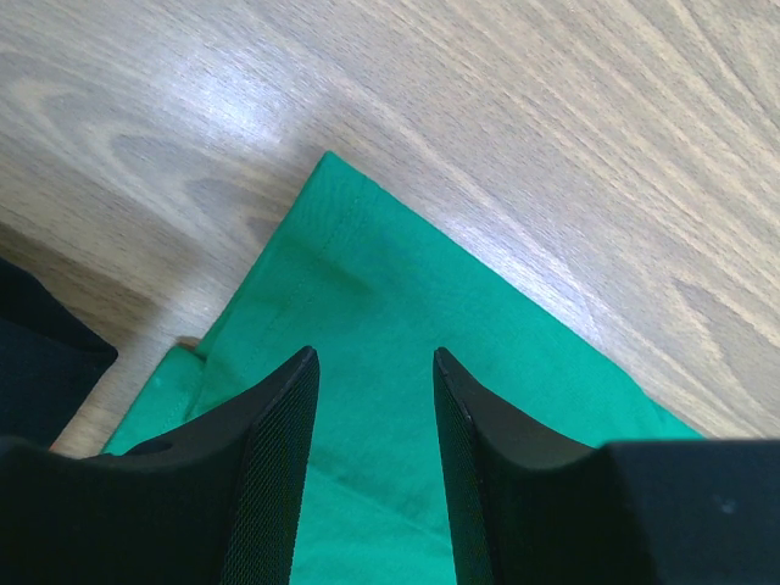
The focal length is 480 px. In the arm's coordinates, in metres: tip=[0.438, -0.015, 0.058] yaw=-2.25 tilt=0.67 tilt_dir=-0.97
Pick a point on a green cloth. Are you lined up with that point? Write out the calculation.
Green cloth: at (356, 280)
Where the gripper would land if lowered vertically: (355, 324)
Gap right in the picture ≈ 0.000 m
Gap up in the picture ≈ 0.017 m
Picture right, in the arm's axes = (cos(yaw), sin(yaw)) = (cos(-2.25), sin(-2.25)) = (-0.628, -0.778)
Picture up, in the arm's axes = (-sin(yaw), cos(yaw)) = (0.778, -0.628)
Move = gap right × picture right + gap up × picture up = 0.000 × (-0.628, -0.778) + 0.017 × (0.778, -0.628) = (0.013, -0.011) m
New position = tip + move = (0.438, -0.015) + (0.013, -0.011) = (0.451, -0.026) m
Distance to move = √(0.013² + (-0.011)²) = 0.017 m
Lined up (within 0.02 m)? 0.017 < 0.02, so yes
